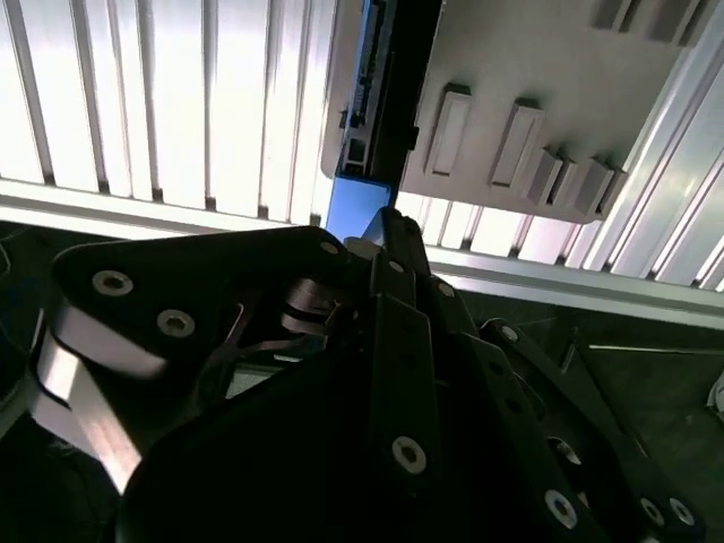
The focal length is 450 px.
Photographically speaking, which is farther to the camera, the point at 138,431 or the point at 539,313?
the point at 539,313

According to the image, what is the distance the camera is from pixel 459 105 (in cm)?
28.0

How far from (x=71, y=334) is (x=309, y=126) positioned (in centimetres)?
26.0

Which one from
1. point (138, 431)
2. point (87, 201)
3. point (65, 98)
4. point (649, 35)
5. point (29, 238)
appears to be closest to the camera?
point (138, 431)

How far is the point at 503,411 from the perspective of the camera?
81 mm

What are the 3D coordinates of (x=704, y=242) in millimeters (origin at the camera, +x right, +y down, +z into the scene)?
(268, -21, 346)

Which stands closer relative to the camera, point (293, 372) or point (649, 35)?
point (293, 372)

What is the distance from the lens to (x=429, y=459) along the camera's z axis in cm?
6.6

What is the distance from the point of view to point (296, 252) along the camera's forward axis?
0.106 metres

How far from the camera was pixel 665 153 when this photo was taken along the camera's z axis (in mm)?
309

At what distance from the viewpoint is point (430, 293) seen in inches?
4.80

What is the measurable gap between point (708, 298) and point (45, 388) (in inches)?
18.03

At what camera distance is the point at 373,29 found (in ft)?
0.451

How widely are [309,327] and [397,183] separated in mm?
74

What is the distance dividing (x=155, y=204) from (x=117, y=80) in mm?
88

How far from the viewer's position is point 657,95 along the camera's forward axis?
0.285 m

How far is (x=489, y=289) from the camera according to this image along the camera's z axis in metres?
0.374

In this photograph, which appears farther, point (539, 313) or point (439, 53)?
point (539, 313)

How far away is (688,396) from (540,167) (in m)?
1.579

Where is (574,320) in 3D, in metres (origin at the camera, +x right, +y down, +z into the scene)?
(0.671, 0.161, 1.401)

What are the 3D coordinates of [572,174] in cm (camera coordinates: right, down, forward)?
(13.9, -6.2, 29.1)

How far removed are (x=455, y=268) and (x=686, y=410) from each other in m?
1.590

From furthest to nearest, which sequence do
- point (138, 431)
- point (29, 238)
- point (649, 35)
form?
point (29, 238)
point (649, 35)
point (138, 431)
